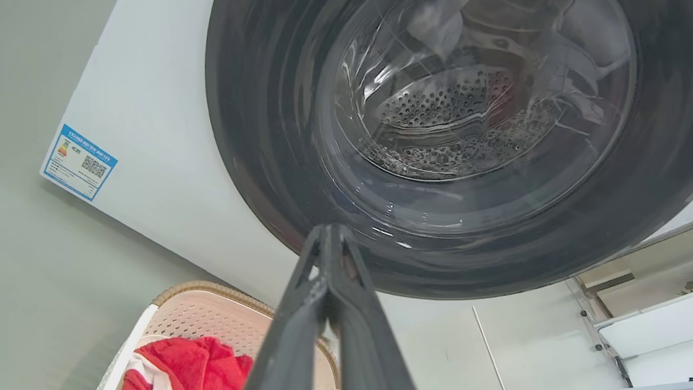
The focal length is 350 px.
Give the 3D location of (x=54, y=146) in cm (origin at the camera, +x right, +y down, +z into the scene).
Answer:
(-38.3, -6.5, 43.1)

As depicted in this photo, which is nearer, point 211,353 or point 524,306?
point 211,353

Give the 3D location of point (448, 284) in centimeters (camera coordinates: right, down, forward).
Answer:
(13.9, 12.1, 46.8)

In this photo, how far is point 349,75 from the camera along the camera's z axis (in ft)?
1.224

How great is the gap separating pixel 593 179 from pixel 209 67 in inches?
16.31

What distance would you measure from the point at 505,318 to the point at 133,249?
63.96 inches

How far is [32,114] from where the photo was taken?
19.55 inches

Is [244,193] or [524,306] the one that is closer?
[244,193]

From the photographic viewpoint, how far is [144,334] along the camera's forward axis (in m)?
0.416

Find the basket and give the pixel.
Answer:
(191, 311)

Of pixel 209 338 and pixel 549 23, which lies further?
pixel 209 338

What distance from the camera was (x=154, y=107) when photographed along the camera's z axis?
388 mm

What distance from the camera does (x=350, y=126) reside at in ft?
1.374

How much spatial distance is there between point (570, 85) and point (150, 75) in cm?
42.6

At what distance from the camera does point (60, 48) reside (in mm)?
590

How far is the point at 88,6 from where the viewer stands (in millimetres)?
692

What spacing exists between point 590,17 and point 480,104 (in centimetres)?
12.3

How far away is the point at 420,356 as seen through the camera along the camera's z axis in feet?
3.279
